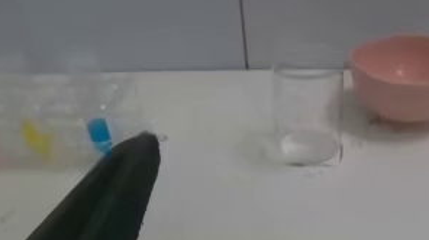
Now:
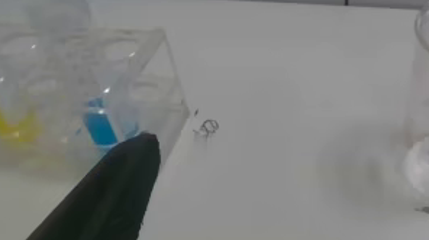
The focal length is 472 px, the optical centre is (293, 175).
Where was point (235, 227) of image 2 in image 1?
[182, 182]
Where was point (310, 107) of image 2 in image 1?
[225, 123]
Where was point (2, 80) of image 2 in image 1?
[38, 108]
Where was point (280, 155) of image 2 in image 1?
[207, 147]
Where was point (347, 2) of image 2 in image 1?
[247, 67]
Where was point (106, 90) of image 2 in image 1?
[103, 107]
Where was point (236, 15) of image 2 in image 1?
[176, 78]
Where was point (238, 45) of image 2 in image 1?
[178, 94]
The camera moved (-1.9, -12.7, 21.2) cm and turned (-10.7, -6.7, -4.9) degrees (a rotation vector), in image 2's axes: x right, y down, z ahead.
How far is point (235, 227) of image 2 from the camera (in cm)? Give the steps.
In image 1: (182, 182)
Lens distortion: small
Without the rotation = (182, 182) rotated by (10.7, 6.7, 4.9) degrees = (241, 87)
Shift in y = 87 - 227 = -140 px
Pixels from centre = 87 - 175 = -88 px
Depth = (focal length * move down - pixels from centre * move ahead) / shift = (472 * (-12.7) - (-88) * 21.2) / (-140) = (-5994.4 - (-1865.6)) / (-140) = -4128.8 / (-140) = 29.5 cm
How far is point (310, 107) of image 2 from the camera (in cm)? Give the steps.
In image 1: (225, 123)
Lens distortion: small
Without the rotation = (225, 123) rotated by (10.7, 6.7, 4.9) degrees = (288, 28)
Shift in y = 28 - 107 = -79 px
Pixels from centre = 28 - 175 = -147 px
Depth = (focal length * move down - pixels from centre * move ahead) / shift = (472 * (-12.7) - (-147) * 21.2) / (-79) = (-5994.4 - (-3116.4)) / (-79) = -2878 / (-79) = 36.4 cm
